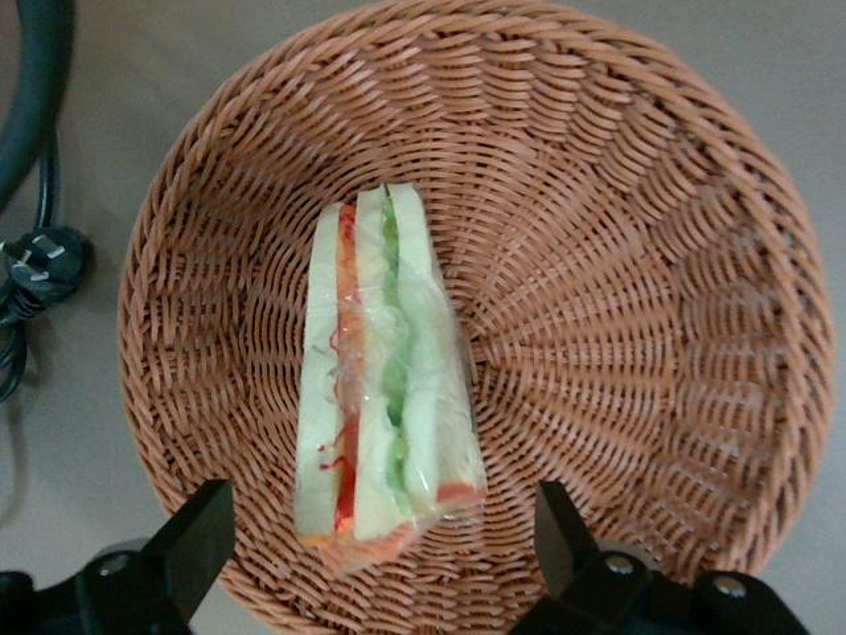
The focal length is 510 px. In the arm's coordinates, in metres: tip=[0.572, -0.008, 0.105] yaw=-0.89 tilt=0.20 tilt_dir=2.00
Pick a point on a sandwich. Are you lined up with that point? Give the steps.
Sandwich: pixel (380, 384)
Going straight down, the gripper lands at: (388, 488)
Offset right in the image ~ -0.003 m
Offset up in the image ~ 0.033 m
Image right, in the arm's axes = (cos(yaw), sin(yaw)) = (cos(-0.89), sin(-0.89)) = (0.629, -0.777)
Image up, in the arm's axes = (-sin(yaw), cos(yaw)) = (0.777, 0.629)
Move = offset right * image right + offset up * image up = -0.003 * (0.629, -0.777) + 0.033 * (0.777, 0.629) = (0.024, 0.023) m
Goal = tip + move = (0.572, -0.008) + (0.024, 0.023) = (0.596, 0.015) m
Length of the move = sqrt(0.024**2 + 0.023**2) = 0.033 m
Lined up (within 0.02 m)? 0.033 >= 0.02, so no
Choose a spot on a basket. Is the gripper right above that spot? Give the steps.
Basket: pixel (636, 266)
Going straight down, the gripper lands at: (388, 488)
Offset right in the image ~ 0.092 m
Offset up in the image ~ 0.069 m
Image right, in the arm's axes = (cos(yaw), sin(yaw)) = (cos(-0.89), sin(-0.89)) = (0.629, -0.777)
Image up, in the arm's axes = (-sin(yaw), cos(yaw)) = (0.777, 0.629)
Move = offset right * image right + offset up * image up = 0.092 * (0.629, -0.777) + 0.069 * (0.777, 0.629) = (0.111, -0.028) m
Goal = tip + move = (0.572, -0.008) + (0.111, -0.028) = (0.683, -0.036) m
Length of the move = sqrt(0.111**2 + (-0.028)**2) = 0.114 m
Lined up (within 0.02 m)? 0.114 >= 0.02, so no
